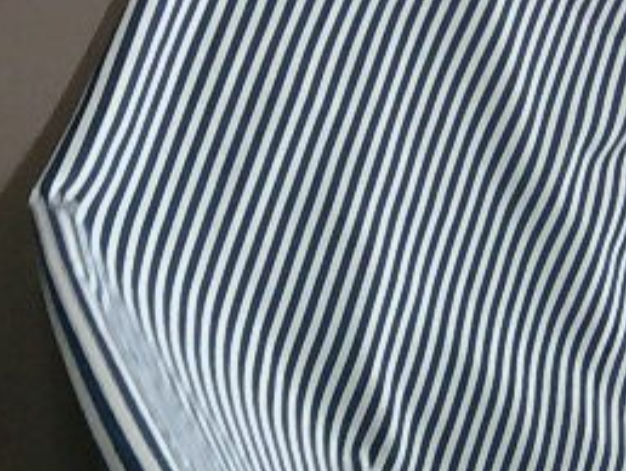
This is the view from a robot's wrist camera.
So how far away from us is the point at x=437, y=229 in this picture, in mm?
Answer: 346 millimetres.
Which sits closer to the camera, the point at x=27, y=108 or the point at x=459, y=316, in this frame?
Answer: The point at x=27, y=108.
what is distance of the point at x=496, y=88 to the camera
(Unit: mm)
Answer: 358 millimetres.
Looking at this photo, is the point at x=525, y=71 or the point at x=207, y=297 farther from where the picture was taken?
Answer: The point at x=525, y=71.
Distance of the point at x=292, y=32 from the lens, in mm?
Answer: 327 millimetres.
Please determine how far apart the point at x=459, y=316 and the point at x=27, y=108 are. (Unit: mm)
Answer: 145 millimetres.
